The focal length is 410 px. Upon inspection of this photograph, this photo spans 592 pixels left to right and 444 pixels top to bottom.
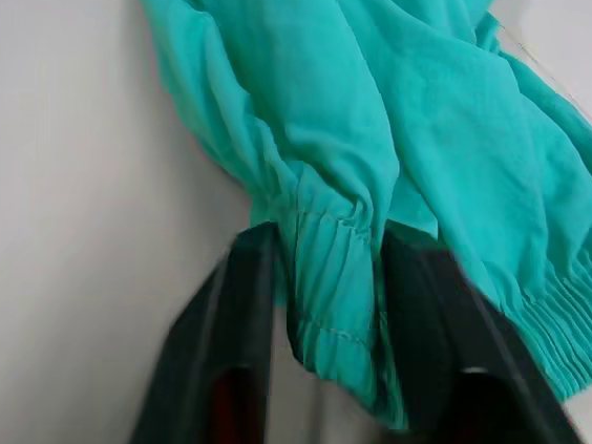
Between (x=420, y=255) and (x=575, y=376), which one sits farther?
(x=575, y=376)

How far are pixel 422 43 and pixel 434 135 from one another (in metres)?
0.029

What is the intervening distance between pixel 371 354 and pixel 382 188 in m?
0.034

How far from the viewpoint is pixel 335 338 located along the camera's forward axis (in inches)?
2.99

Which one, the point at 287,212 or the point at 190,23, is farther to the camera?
the point at 190,23

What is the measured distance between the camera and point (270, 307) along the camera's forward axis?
67 millimetres

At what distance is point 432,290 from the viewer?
6.6 centimetres

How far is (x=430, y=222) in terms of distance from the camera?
0.110 meters

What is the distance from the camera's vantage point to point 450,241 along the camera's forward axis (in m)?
0.108

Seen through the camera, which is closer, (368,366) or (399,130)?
(368,366)

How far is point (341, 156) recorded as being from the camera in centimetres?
9.1

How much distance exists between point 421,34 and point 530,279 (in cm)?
7.8

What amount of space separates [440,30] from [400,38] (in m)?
0.017

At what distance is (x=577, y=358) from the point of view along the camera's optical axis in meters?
0.100

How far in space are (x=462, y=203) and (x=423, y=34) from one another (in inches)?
2.09

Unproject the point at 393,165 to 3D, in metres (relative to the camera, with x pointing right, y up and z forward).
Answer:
(0.022, 0.013, 0.093)

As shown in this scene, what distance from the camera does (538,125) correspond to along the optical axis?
128mm

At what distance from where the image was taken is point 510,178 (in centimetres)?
11.8

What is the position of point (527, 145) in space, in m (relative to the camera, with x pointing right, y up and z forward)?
(0.069, 0.023, 0.120)

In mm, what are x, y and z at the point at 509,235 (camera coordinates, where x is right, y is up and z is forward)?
(60, -4, 114)

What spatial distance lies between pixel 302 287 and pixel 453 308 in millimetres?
27
